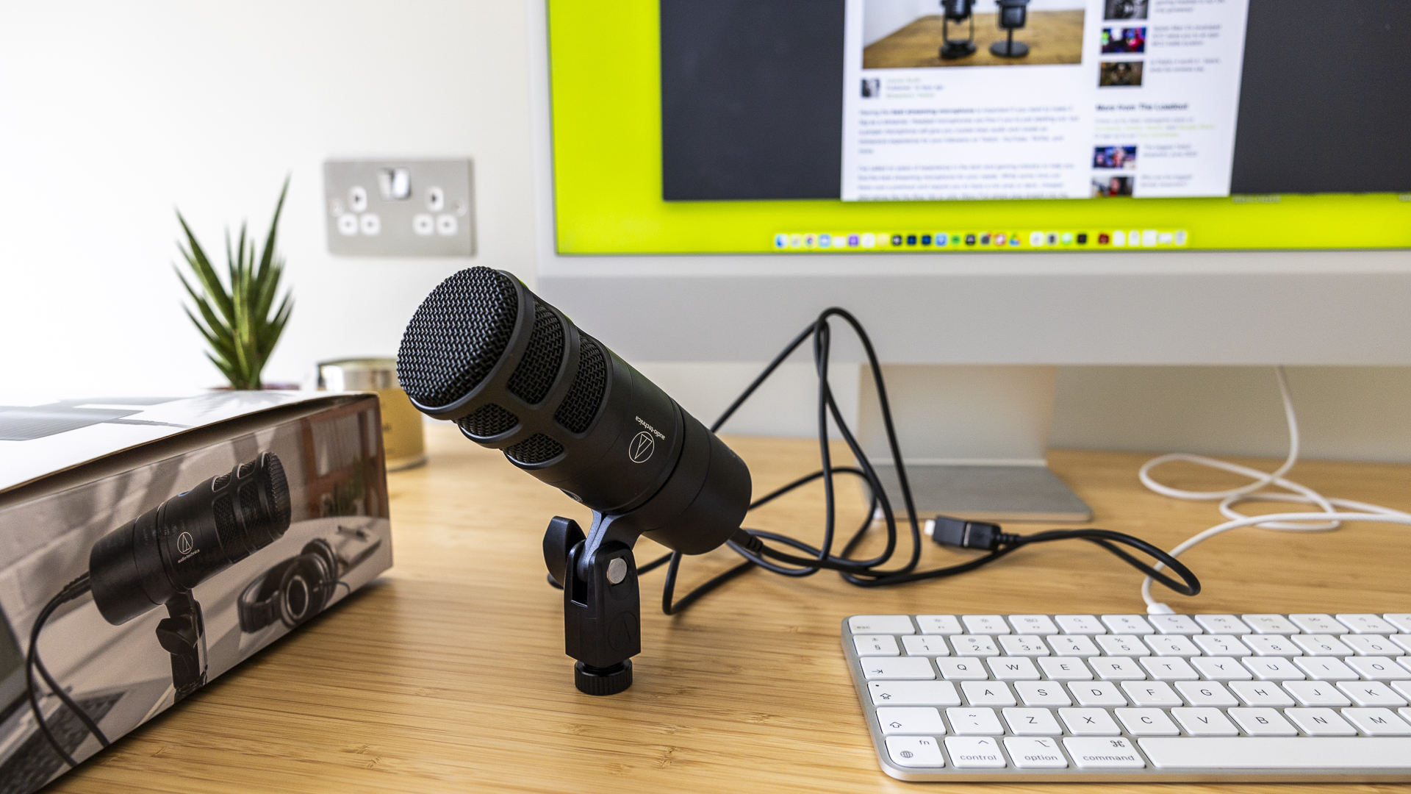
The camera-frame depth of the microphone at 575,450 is 297 mm.
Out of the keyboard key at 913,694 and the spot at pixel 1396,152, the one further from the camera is the spot at pixel 1396,152.
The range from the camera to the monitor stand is 584 mm.
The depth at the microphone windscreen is 272 mm.
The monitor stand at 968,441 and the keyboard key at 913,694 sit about 309 mm from each other.
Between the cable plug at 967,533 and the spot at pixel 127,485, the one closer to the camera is the spot at pixel 127,485.
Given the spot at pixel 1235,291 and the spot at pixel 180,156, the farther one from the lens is the spot at pixel 180,156.
